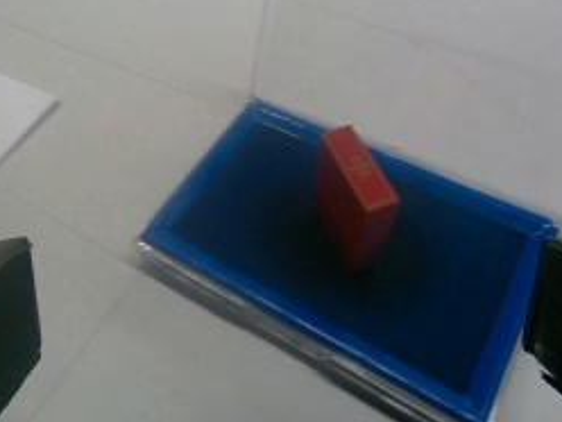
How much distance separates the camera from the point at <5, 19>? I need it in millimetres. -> 287 mm
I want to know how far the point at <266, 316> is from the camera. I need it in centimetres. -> 17 cm
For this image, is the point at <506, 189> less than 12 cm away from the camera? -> no
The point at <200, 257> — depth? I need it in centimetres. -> 18 cm
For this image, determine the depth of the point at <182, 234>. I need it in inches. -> 7 in
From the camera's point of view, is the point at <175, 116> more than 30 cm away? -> no
